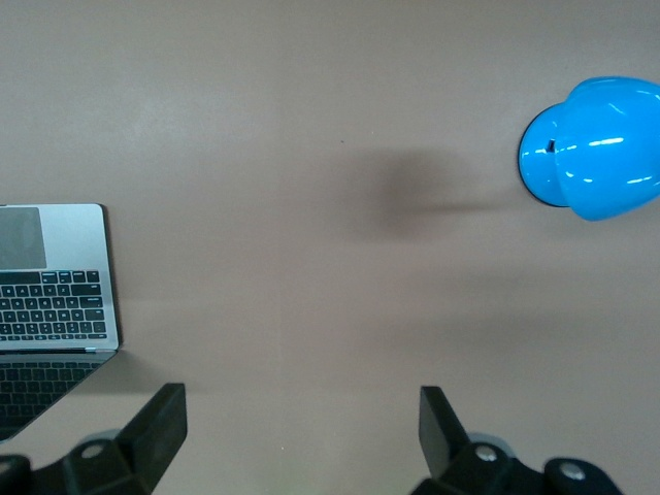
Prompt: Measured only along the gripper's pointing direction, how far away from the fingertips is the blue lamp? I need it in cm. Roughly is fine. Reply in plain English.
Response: Projected onto the approach axis, the distance from the fingertips to the blue lamp comes to 16cm.

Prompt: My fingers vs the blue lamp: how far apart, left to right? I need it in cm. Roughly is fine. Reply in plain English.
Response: The left/right gap between the gripper fingers and the blue lamp measures 22cm to the right.

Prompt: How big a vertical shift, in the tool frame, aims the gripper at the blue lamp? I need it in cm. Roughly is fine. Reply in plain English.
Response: On the wrist cam picture, the blue lamp is away from where the fingers aim, vertically, by 12cm up.

